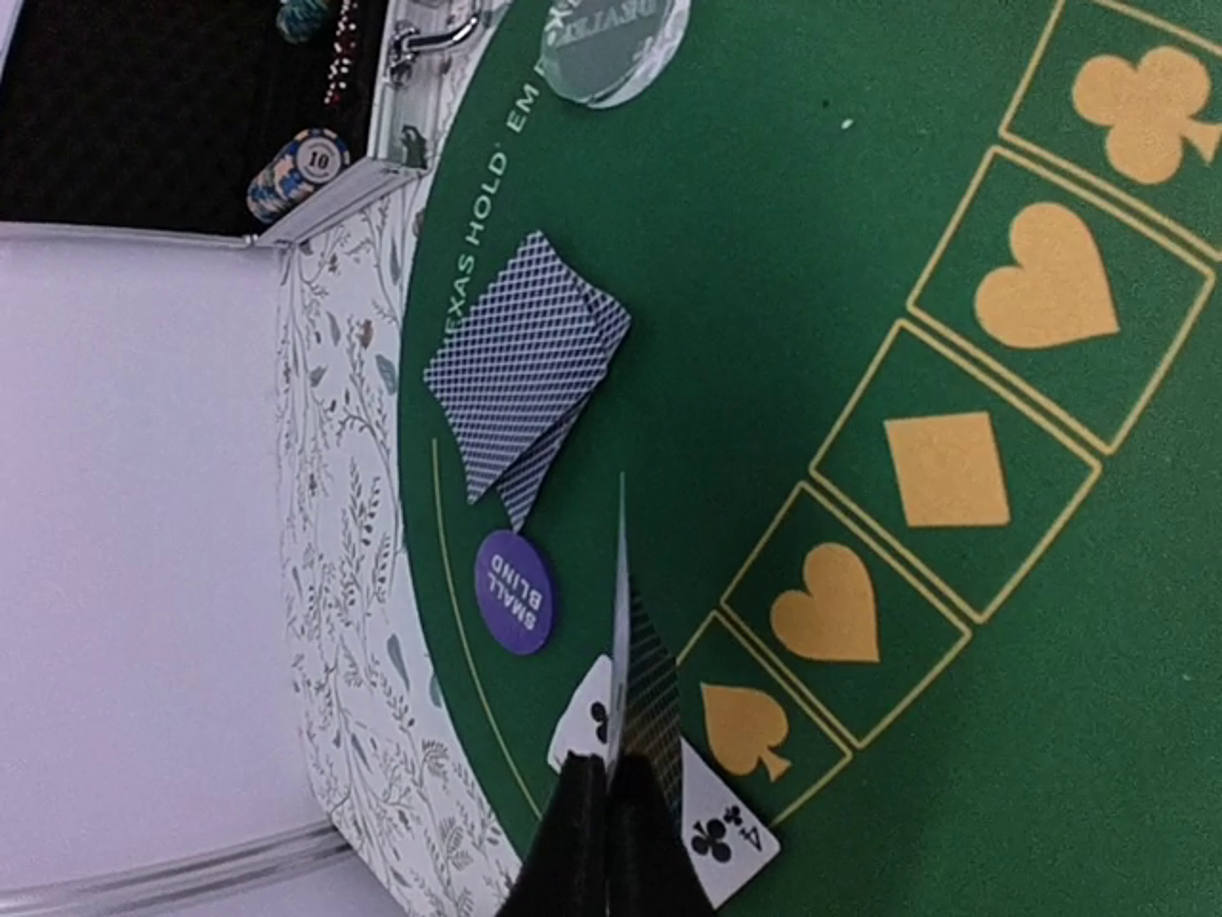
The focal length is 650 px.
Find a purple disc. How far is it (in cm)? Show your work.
Location: (510, 574)
Opposite edges: (502, 529), (527, 653)
Apparent size = sqrt((527 - 502)^2 + (653 - 529)^2) = 126 px
True size ≈ 4.6 cm
Distance = focal length * true size / apparent size = 650 * 4.6 / 126 = 23.7 cm
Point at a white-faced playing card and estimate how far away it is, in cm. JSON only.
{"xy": [728, 841], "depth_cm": 16.6}
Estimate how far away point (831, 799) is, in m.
0.146
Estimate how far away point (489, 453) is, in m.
0.232
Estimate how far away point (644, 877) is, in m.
0.060
